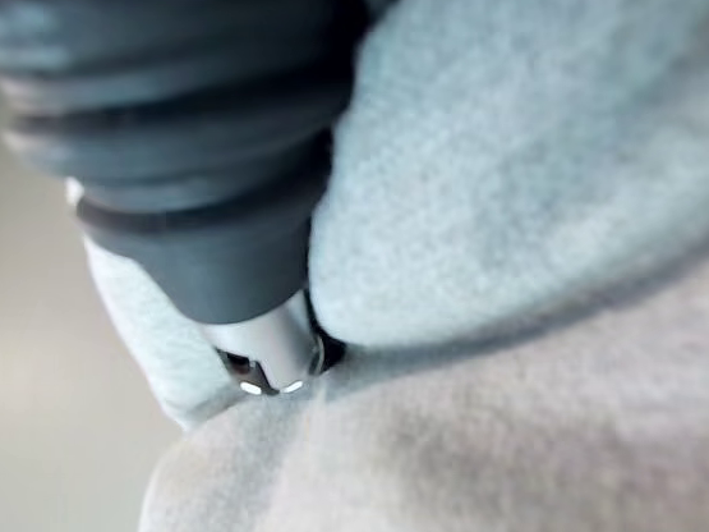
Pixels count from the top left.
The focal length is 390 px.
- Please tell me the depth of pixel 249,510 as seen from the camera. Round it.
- The camera is 8 cm from pixel 249,510.
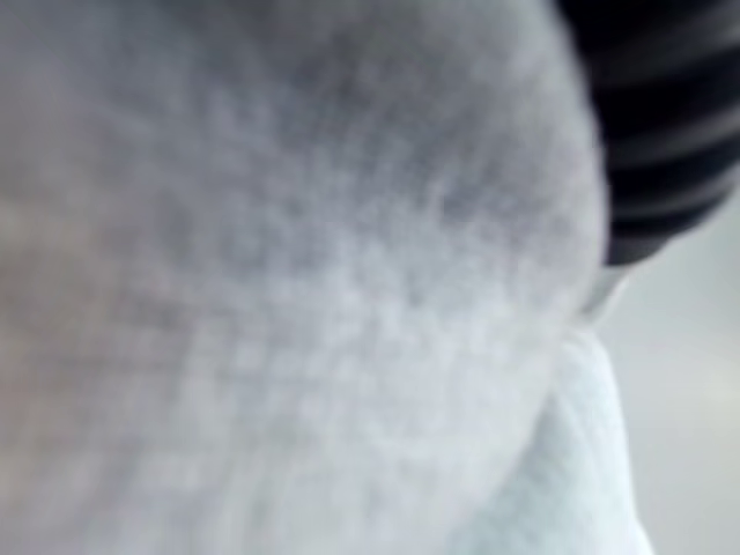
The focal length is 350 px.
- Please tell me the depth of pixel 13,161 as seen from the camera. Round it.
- The camera is 3 cm from pixel 13,161.
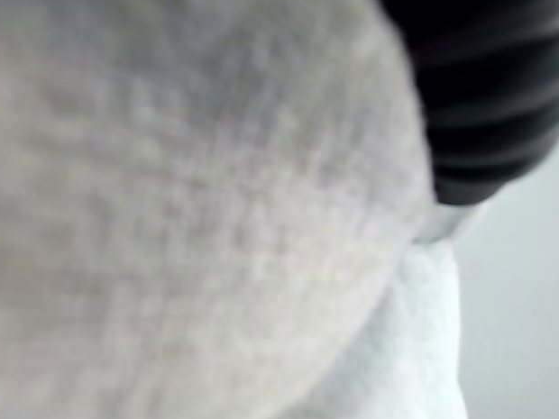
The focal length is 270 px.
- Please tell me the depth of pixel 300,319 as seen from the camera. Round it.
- The camera is 9 cm from pixel 300,319.
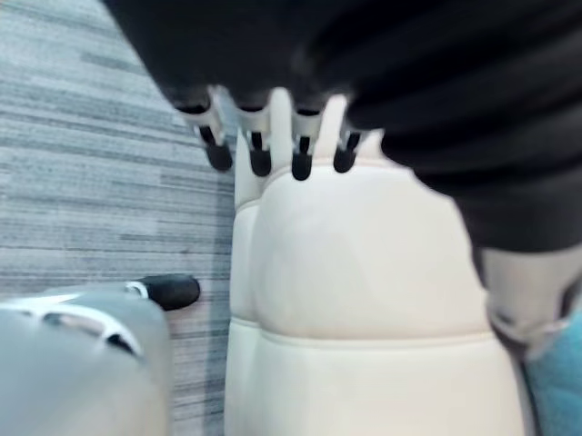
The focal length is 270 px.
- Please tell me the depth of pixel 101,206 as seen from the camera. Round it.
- The camera is 51 cm from pixel 101,206.
